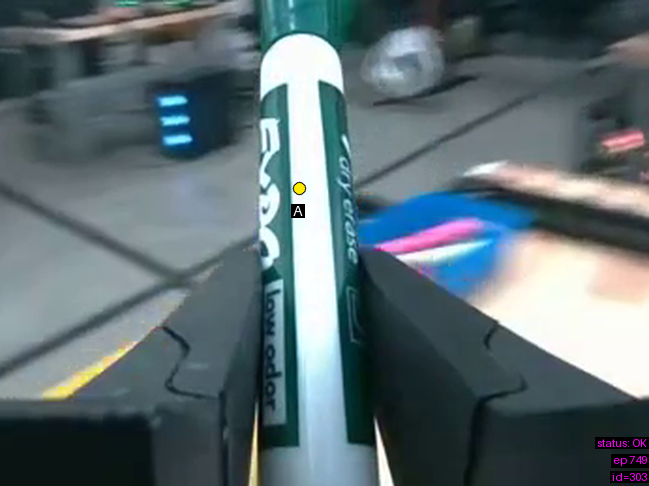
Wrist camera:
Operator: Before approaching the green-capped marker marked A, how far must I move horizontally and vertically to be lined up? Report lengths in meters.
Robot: left by 0.003 m / up by 0.018 m
